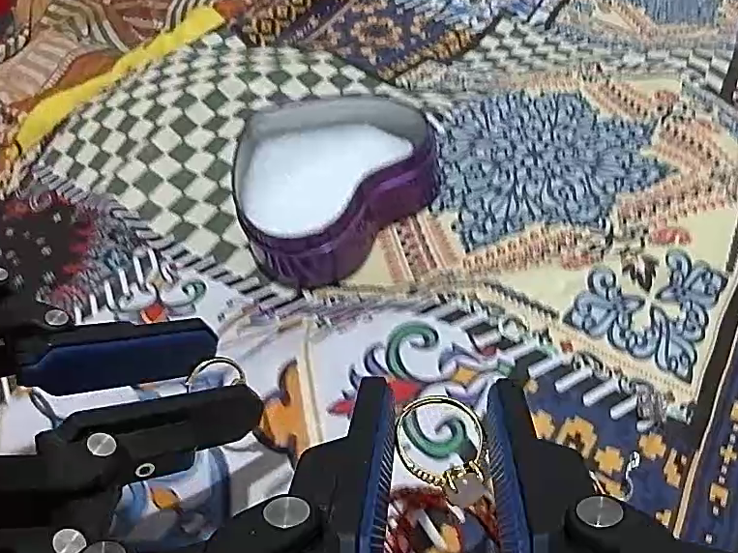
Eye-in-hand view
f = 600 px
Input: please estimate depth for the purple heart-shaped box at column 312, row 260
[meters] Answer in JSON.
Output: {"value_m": 0.252}
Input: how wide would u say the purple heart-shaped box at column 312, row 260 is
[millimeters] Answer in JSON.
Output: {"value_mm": 96}
